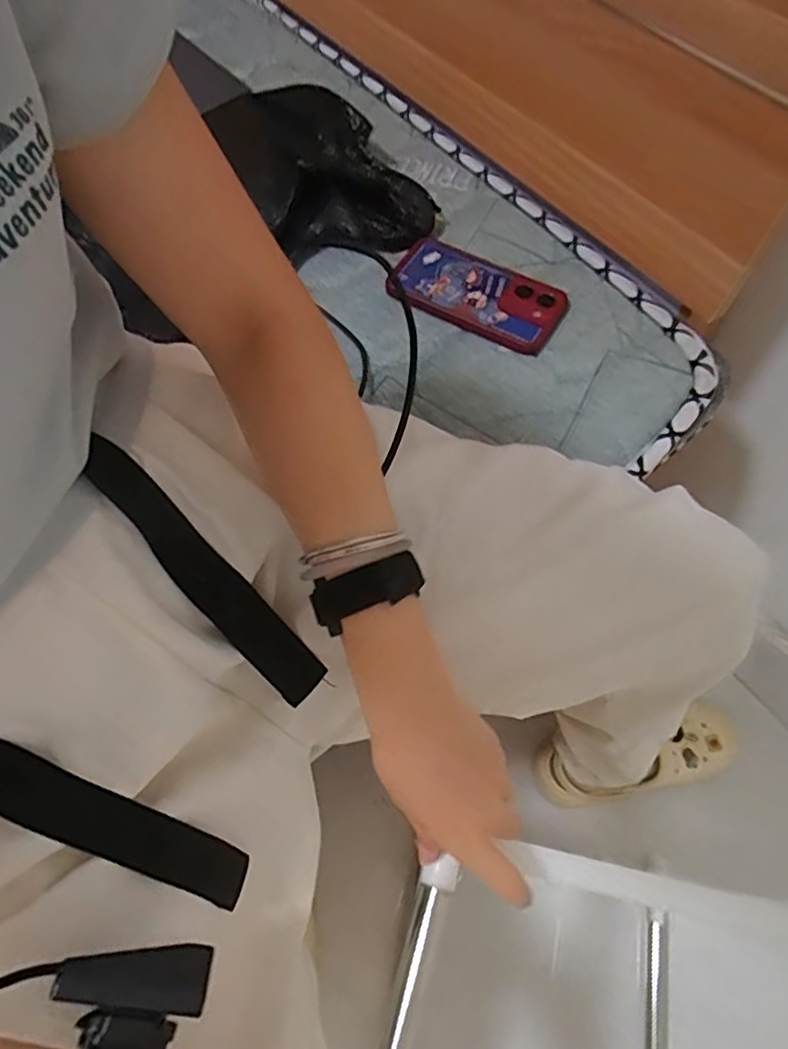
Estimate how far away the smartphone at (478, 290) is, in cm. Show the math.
Edge pixels: (397, 263), (557, 328)
True size across the line of sight ~ 16.6 cm
Size in the image = sqrt((557 - 397)**2 + (328 - 263)**2) = 173 px
Focal length ~ 630 px
Depth = focal length * true size / size in the image = 630 * 16.6 / 173 = 60.5 cm
